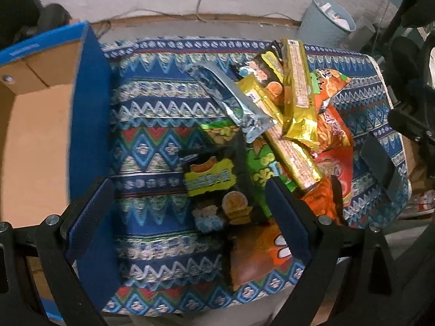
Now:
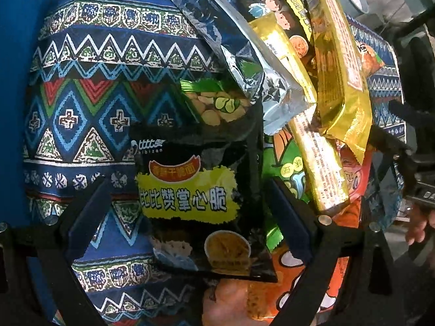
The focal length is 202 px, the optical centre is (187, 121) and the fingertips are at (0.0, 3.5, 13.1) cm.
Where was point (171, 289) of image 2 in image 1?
[208, 258]
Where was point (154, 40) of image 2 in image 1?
[185, 102]
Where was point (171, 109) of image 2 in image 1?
[199, 140]
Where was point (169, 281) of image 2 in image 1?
[207, 251]
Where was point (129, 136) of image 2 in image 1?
[178, 156]
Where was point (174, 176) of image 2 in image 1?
[204, 168]
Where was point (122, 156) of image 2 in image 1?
[174, 168]
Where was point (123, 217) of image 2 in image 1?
[176, 203]
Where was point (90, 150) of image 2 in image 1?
[156, 165]
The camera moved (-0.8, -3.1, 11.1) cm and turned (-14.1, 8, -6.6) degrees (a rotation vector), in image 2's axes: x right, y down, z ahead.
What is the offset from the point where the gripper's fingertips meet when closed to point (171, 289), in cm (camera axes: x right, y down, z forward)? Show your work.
Same point in image 1: (208, 258)
Lens distortion: too large to triangulate
Depth by eye ≈ 12.6 cm
Right of the camera ≈ -1.4 cm
Down from the camera ≈ 14.2 cm
From the fingertips = (right, down, depth) − fingertips = (-1.4, 14.2, 12.6) − (0.0, 3.5, 13.1) = (-1.4, 10.7, -0.5) cm
Between the fingers? no
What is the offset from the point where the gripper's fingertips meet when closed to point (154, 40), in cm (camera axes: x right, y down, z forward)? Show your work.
Same point in image 1: (185, 102)
Lens distortion: small
Without the rotation = (185, 102) rotated by (14.1, -8, 6.6) degrees = (161, 47)
Shift in x = 161 − 154 = 7 px, too small to triangulate
Depth by eye ≈ 14.9 cm
Right of the camera ≈ -2.6 cm
Down from the camera ≈ -6.5 cm
From the fingertips = (right, down, depth) − fingertips = (-2.6, -6.5, 14.9) − (0.0, 3.5, 13.1) = (-2.6, -10.0, 1.8) cm
Between the fingers? no
